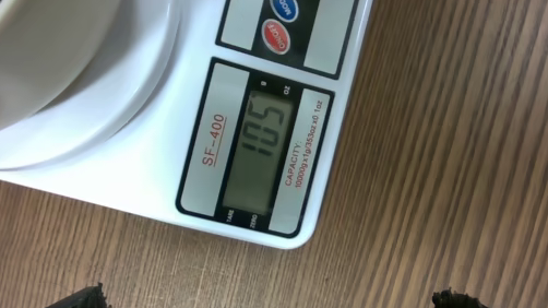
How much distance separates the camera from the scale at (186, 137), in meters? The camera is 0.150 m from the scale at (186, 137).
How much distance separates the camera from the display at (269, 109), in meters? The camera is 0.154 m from the display at (269, 109).
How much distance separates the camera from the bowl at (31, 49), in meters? The camera is 0.080 m from the bowl at (31, 49).
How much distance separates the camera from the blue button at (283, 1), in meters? The camera is 0.152 m from the blue button at (283, 1).
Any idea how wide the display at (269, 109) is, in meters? Somewhere near 0.020 m.
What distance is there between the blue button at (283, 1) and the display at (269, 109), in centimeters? Close to 4.7 cm.
